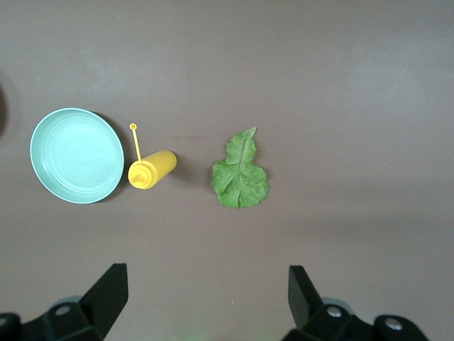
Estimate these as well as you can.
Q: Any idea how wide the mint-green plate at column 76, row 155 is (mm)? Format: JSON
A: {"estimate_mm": 198}
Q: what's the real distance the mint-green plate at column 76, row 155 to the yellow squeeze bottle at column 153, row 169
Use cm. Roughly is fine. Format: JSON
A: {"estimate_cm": 25}
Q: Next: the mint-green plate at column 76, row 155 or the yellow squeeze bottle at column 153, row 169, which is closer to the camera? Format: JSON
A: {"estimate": "yellow squeeze bottle"}
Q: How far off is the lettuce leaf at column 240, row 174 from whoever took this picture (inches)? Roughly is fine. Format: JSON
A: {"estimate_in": 22}
